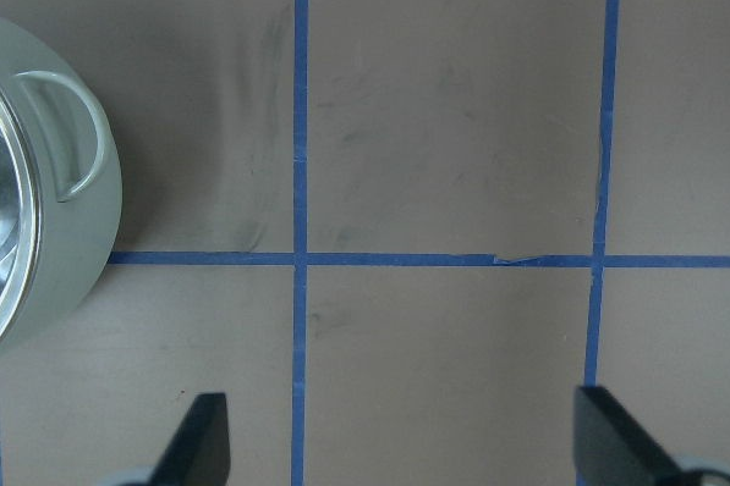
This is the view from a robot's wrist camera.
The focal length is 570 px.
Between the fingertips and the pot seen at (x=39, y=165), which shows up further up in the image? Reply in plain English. The pot seen at (x=39, y=165) is further up in the image.
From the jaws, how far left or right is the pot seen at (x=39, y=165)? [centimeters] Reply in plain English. The left-right offset of the pot seen at (x=39, y=165) with respect to the end effector is 17.8 cm to the left.
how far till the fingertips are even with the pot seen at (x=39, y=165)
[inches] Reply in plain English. The axial distance from the jaws to the pot seen at (x=39, y=165) is 5.7 in.
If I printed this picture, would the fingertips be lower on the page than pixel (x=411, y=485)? No.
